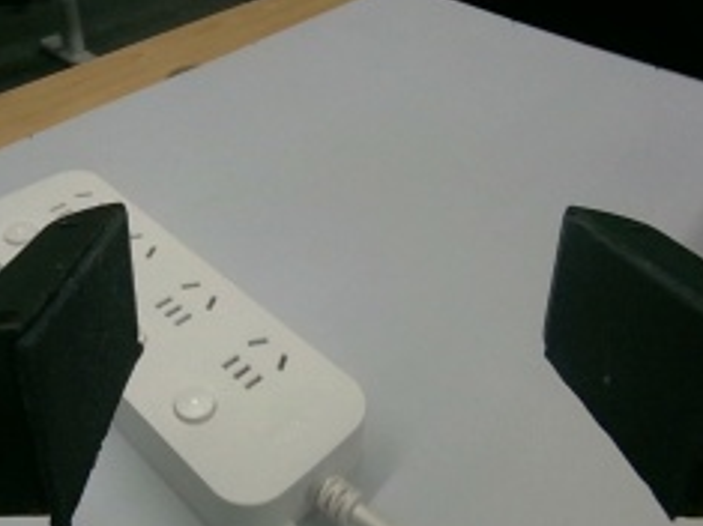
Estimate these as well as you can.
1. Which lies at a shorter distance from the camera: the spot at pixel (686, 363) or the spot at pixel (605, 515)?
the spot at pixel (686, 363)
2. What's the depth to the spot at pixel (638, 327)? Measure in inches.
About 3.6 inches.
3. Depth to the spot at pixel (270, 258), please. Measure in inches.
Estimated at 13.1 inches.
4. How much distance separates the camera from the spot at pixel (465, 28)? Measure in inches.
Estimated at 22.6 inches.
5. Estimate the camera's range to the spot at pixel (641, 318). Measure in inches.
That's 3.6 inches.
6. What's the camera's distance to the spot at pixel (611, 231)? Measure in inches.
Around 4.0 inches.
